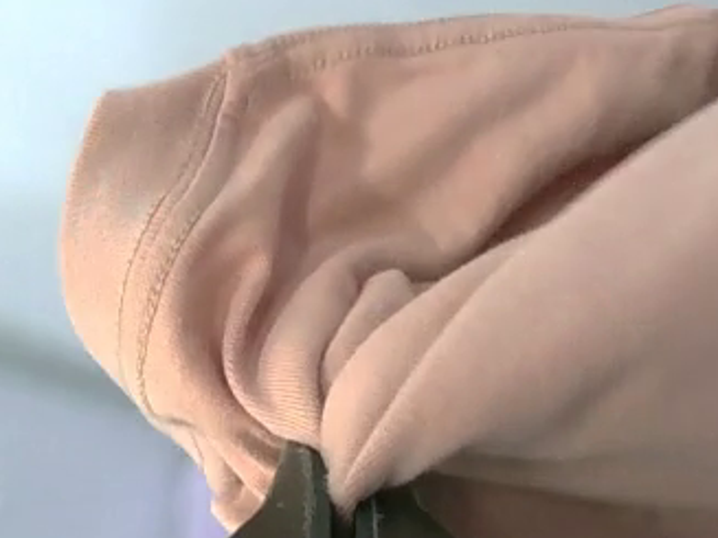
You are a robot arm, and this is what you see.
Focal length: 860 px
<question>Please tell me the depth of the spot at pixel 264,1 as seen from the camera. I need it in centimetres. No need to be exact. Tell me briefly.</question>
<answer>53 centimetres.</answer>
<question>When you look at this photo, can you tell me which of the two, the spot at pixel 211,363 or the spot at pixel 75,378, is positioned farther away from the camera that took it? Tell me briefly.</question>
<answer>The more distant is the spot at pixel 75,378.</answer>
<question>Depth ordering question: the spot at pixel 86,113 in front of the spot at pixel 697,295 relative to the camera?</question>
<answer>No</answer>
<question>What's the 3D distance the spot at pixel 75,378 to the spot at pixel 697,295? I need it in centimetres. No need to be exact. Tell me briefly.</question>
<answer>Looks like 100 centimetres.</answer>
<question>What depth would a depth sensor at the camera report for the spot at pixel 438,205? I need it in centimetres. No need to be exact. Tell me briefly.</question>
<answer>Around 14 centimetres.</answer>
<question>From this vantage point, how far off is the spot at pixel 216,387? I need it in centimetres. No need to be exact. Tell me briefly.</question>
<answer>It's roughly 13 centimetres from the lens.</answer>
